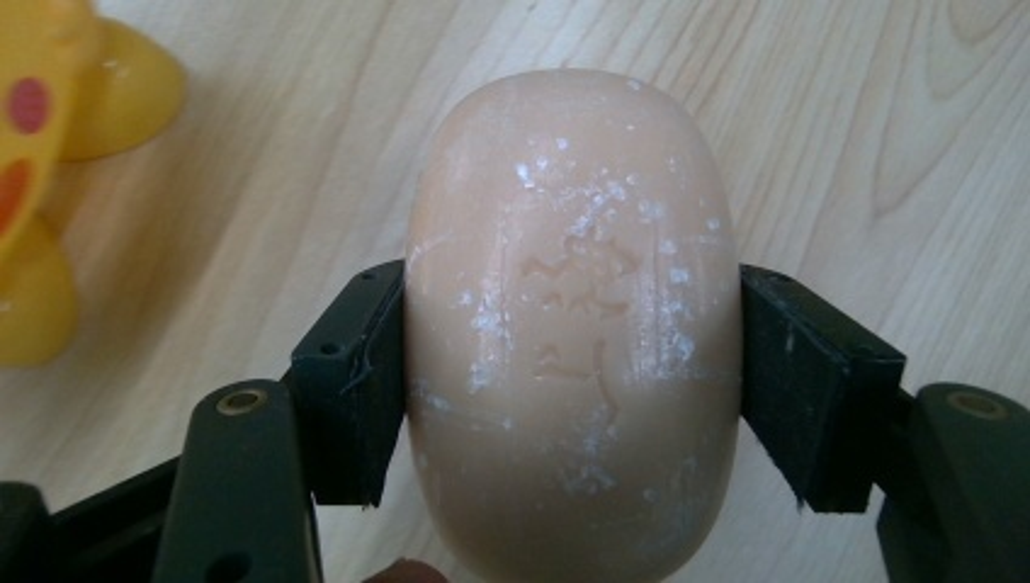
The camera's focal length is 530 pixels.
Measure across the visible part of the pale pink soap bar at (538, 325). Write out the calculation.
Actual size ~ 5.0 cm
Endpoints: (406, 325), (739, 325)
Apparent size = 739 - 406 = 333 px
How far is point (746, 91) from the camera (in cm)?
12.5
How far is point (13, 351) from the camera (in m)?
0.118
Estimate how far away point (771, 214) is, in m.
0.121
